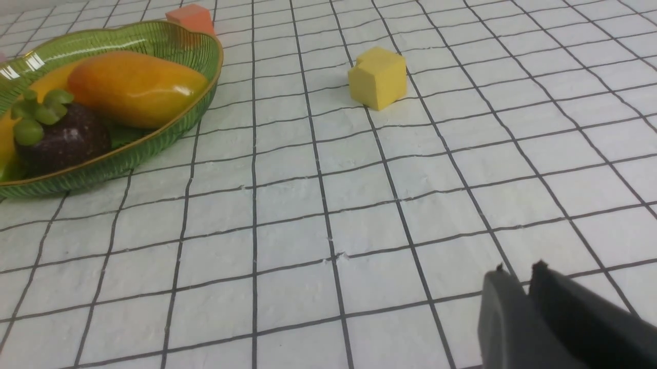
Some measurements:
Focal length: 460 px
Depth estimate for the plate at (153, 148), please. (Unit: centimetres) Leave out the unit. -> 37.4
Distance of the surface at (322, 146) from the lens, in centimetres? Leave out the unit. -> 37.4
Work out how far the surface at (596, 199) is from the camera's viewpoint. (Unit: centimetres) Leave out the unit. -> 29.7
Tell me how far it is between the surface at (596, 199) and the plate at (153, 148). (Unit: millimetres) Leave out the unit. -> 323
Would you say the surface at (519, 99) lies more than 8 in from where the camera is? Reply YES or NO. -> YES.
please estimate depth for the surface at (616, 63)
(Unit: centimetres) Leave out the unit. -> 40.8
